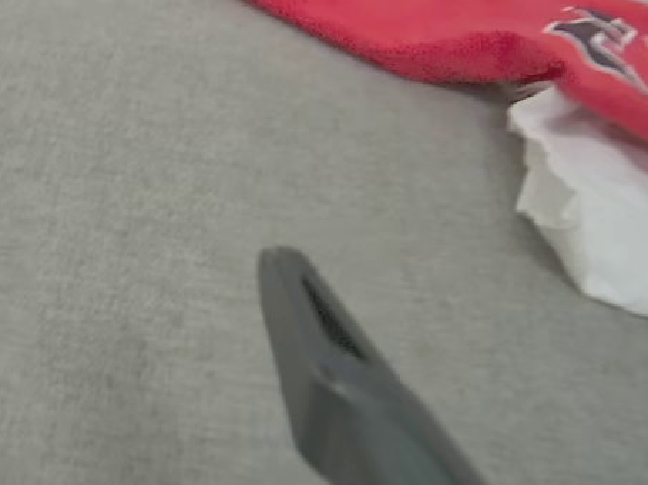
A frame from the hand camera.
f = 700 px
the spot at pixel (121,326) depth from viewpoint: 6.4 inches
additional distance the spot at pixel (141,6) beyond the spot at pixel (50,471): 4.8 inches
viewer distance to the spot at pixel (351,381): 3.3 inches
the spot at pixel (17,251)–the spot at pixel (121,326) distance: 1.3 inches
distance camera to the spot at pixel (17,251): 6.4 inches
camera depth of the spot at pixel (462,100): 11.6 inches
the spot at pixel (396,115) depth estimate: 10.6 inches
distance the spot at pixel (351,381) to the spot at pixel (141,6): 8.6 inches
